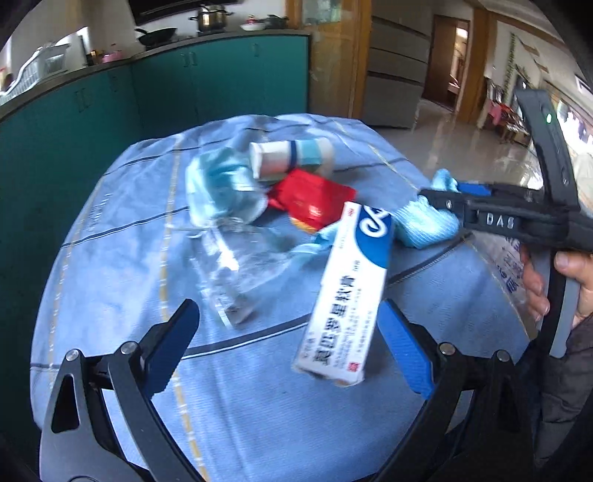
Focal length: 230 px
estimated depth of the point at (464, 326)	13.9 cm.
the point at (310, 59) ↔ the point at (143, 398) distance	184.1 cm.
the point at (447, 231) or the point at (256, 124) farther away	The point at (256, 124).
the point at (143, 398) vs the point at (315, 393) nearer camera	The point at (143, 398).
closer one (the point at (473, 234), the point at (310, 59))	The point at (473, 234).
